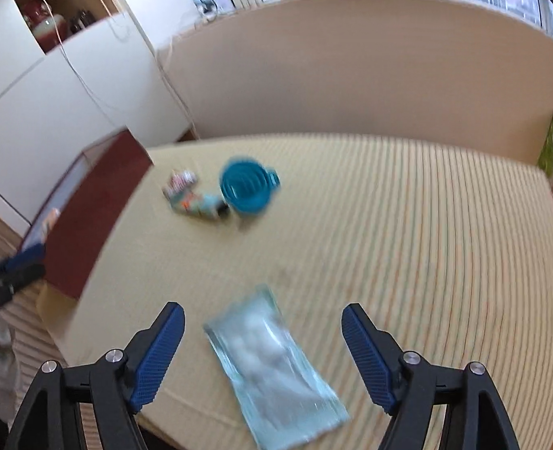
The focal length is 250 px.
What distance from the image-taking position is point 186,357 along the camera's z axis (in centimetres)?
20.0

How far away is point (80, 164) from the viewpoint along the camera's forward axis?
17.10 inches

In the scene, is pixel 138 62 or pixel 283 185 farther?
pixel 138 62

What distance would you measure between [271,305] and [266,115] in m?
0.626

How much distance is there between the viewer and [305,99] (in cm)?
60.3

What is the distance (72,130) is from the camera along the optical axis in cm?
44.7

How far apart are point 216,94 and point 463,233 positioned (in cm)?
73.3

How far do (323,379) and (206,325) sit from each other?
11.8 cm

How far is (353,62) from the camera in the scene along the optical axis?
18.44 inches

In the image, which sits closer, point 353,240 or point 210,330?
point 210,330

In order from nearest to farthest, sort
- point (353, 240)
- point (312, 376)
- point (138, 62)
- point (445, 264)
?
point (312, 376) → point (445, 264) → point (353, 240) → point (138, 62)

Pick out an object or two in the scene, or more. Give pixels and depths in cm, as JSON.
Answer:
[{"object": "table", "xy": [423, 241], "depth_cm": 20.3}]

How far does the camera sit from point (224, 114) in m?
0.739

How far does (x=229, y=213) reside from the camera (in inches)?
11.69

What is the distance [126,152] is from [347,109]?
522 mm

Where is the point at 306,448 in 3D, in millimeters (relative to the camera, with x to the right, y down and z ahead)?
(26, 163, 128)

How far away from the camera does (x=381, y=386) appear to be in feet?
0.215

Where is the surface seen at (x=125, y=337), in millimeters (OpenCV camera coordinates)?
(-173, 128, 229)
